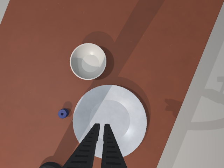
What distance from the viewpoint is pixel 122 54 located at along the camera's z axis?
1.204 ft

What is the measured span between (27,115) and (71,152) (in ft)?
0.592

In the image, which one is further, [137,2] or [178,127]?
[178,127]

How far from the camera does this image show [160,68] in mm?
360

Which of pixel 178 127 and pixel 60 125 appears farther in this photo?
pixel 178 127

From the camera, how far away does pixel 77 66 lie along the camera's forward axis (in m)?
0.359

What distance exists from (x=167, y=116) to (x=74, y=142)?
0.293 metres

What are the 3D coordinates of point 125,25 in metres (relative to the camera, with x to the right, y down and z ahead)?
(0.042, -0.182, 0.368)

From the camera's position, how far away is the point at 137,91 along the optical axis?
0.363 metres

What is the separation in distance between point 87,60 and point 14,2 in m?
0.307

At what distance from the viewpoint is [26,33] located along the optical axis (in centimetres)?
38.4

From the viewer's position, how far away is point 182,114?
1261mm

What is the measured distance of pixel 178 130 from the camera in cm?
126.1

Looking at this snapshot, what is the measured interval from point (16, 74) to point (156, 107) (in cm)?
45.4

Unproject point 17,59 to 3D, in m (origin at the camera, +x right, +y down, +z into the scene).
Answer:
(-0.306, -0.081, 0.384)

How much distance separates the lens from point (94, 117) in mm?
364
